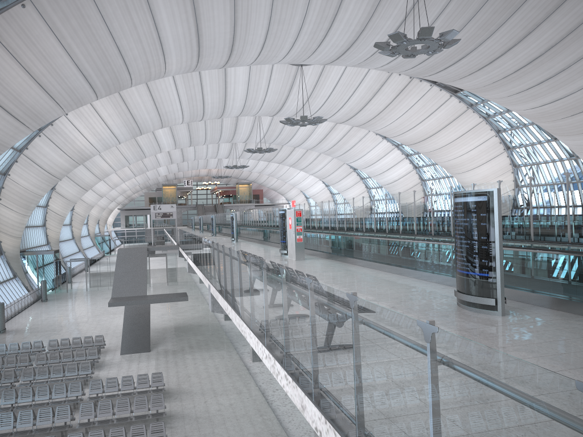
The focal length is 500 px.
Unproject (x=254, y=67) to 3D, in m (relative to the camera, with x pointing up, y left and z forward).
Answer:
(12.57, 3.07, 42.15)

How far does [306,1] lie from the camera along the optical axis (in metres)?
26.6

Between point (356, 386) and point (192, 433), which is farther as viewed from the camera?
point (192, 433)

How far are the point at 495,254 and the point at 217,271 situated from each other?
5.86 metres

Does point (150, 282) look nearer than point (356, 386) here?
No

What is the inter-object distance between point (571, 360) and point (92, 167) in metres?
61.0

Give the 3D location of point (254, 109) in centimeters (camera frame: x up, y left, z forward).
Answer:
(1053, 355, 4878)

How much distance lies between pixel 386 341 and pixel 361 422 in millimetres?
746

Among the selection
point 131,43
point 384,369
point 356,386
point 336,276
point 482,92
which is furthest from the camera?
point 482,92

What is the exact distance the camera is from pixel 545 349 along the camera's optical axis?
5.60m

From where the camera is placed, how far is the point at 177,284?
168 ft

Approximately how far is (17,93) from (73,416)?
16.4 metres

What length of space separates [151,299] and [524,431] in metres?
23.2

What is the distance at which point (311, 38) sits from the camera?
98.4 ft

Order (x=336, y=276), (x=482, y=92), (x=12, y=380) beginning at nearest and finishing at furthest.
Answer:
(x=336, y=276) → (x=12, y=380) → (x=482, y=92)

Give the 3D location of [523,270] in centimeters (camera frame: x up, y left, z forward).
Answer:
(-88, -391, 851)

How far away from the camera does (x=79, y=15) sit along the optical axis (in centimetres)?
2293

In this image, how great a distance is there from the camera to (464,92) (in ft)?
150

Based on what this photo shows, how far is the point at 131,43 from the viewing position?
25679mm

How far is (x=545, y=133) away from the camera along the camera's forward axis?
45396 mm

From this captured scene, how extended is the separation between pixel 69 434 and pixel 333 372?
12732 millimetres

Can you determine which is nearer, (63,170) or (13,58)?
(13,58)

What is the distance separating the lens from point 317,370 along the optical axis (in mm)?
4128
